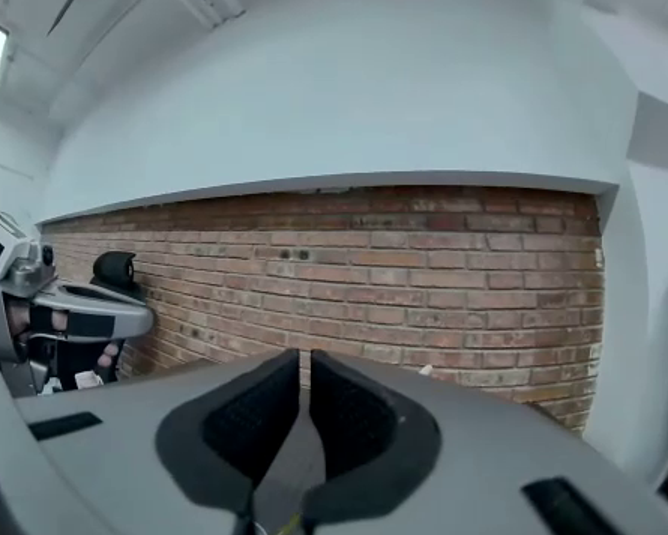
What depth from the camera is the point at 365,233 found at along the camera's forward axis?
2.349 feet

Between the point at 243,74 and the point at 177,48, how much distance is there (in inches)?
43.64

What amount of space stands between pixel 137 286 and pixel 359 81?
4.006 ft

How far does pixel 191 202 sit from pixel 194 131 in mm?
330

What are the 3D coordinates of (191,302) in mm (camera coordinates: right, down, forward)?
(-595, 163, 852)

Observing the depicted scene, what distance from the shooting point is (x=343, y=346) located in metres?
0.699

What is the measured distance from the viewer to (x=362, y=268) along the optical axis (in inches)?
27.93

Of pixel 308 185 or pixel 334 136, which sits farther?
pixel 308 185

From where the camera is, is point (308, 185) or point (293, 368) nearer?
point (293, 368)

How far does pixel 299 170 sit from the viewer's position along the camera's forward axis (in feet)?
2.111

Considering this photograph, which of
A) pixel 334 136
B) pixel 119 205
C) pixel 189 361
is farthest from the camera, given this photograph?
pixel 119 205

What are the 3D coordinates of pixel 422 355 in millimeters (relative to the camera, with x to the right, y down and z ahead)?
(261, 261, 643)

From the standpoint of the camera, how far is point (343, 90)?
25.02 inches

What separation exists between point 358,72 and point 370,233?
0.579 meters

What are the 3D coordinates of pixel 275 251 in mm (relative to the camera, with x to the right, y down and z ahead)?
(-207, -54, 782)

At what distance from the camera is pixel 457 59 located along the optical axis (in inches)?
21.70

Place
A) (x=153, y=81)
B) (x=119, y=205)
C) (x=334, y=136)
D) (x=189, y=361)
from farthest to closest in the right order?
(x=153, y=81) → (x=119, y=205) → (x=189, y=361) → (x=334, y=136)

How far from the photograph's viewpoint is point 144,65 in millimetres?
1111

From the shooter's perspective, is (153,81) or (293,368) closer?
(293,368)

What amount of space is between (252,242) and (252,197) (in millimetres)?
185

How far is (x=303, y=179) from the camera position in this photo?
2.171ft

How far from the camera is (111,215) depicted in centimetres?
110.7

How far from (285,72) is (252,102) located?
0.188 m
